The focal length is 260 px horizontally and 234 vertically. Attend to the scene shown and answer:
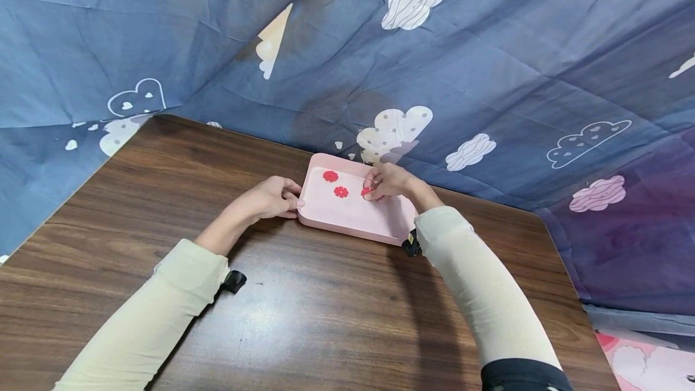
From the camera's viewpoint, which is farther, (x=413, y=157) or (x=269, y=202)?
(x=413, y=157)

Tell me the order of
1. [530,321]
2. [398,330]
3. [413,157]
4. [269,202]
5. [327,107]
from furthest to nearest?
[413,157] → [327,107] → [398,330] → [269,202] → [530,321]

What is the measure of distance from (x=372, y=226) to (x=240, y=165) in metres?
0.306

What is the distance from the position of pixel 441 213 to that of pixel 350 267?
18.9 centimetres

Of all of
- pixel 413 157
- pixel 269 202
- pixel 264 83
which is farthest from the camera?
pixel 413 157

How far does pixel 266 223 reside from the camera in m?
0.468

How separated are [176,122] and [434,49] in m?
0.531

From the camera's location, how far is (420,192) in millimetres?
425

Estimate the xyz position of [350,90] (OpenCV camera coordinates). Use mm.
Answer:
(25, -219, 485)

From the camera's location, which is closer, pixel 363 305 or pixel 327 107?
pixel 363 305

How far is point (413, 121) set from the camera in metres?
0.513

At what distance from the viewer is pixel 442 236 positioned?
1.171ft

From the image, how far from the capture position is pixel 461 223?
0.359m

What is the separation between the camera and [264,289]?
40.5cm

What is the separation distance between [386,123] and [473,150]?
0.672ft

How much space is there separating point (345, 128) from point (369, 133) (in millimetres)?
52

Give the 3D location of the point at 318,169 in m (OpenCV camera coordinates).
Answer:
(-0.041, -0.064, 0.573)

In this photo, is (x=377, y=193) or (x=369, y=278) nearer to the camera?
(x=369, y=278)

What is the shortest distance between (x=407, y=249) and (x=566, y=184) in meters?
0.479

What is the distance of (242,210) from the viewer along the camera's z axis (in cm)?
34.8

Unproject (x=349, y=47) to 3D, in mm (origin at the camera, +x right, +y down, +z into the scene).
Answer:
(19, -266, 417)

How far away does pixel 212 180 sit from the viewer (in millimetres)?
492

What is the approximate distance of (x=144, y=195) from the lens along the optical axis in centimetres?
43.5
